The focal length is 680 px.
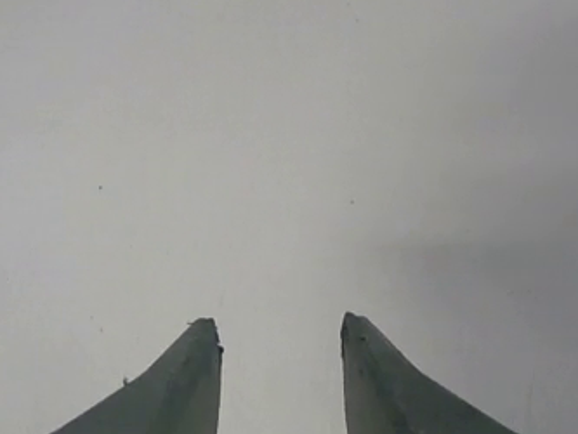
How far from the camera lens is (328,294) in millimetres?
245

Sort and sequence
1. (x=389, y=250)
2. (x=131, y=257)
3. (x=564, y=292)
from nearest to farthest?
(x=564, y=292), (x=389, y=250), (x=131, y=257)

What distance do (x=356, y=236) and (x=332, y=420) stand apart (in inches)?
2.60

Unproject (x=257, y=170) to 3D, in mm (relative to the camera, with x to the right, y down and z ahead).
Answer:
(-13, -18, 273)

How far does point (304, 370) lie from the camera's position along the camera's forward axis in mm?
247

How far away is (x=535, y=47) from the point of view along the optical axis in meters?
0.21

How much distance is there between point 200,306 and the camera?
281 millimetres

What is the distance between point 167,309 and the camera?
0.960 feet

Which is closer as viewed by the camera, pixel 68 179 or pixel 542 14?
pixel 542 14

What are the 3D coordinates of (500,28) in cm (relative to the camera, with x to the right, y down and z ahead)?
(6.8, -6.0, 22.0)

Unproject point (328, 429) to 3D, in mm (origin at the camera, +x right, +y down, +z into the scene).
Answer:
(14, 76, 237)

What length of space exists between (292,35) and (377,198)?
3.10 inches

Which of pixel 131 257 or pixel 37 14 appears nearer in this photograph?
pixel 131 257

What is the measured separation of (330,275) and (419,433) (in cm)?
16.4

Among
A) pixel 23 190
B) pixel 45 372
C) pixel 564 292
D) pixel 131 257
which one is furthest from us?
pixel 23 190

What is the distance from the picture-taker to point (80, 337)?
12.78 inches

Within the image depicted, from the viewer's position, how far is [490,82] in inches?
8.66

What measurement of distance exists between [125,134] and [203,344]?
0.713 ft

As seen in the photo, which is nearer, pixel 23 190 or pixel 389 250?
pixel 389 250

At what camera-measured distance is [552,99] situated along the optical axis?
0.680 ft

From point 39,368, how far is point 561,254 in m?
0.26

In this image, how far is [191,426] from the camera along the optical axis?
4.17 inches

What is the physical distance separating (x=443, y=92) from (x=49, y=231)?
0.720 ft
